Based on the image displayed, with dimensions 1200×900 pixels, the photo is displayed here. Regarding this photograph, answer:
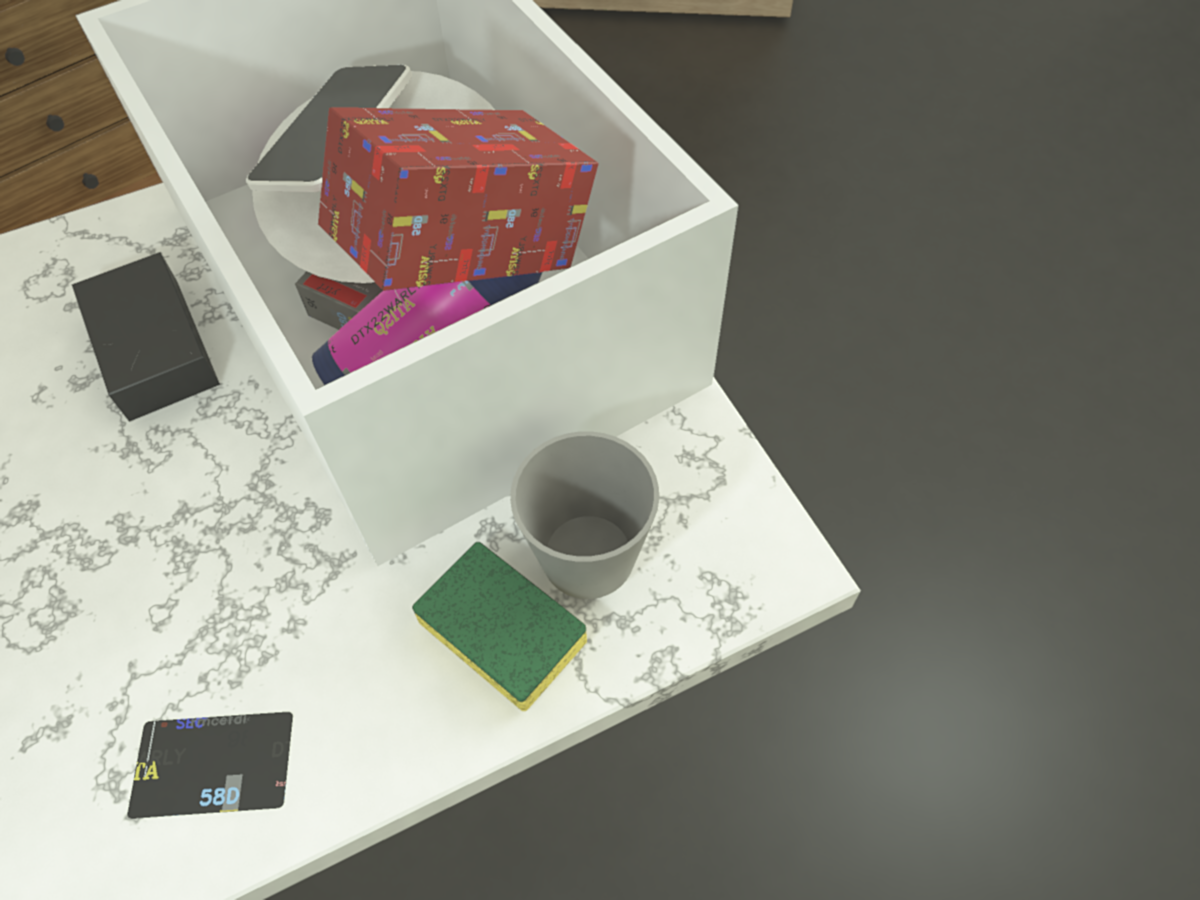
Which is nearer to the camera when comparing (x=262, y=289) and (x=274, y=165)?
(x=274, y=165)

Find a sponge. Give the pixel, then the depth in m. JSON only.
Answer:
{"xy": [501, 625], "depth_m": 0.559}

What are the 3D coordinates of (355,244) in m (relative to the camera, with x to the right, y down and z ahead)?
(-0.130, -0.109, 0.512)

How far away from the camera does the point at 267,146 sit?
71.0 cm

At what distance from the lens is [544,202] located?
1.752ft

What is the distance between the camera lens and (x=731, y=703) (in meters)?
1.443

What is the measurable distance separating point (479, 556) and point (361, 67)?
0.391m

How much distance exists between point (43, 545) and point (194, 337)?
16.6cm

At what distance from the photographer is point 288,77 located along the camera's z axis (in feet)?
2.422

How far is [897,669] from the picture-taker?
1468 millimetres

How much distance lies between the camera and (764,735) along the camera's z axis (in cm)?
141.7

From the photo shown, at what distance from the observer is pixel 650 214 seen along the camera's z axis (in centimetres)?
60.9

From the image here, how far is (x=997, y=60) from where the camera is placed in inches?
87.94

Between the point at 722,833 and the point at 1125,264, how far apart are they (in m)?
1.366

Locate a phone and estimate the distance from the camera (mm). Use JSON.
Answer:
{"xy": [309, 127], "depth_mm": 680}

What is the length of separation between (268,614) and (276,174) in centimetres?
29.4

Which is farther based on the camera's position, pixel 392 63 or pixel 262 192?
pixel 392 63

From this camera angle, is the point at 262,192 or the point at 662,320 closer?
the point at 662,320

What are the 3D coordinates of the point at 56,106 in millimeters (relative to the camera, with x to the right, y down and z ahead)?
(-942, -595, 1665)
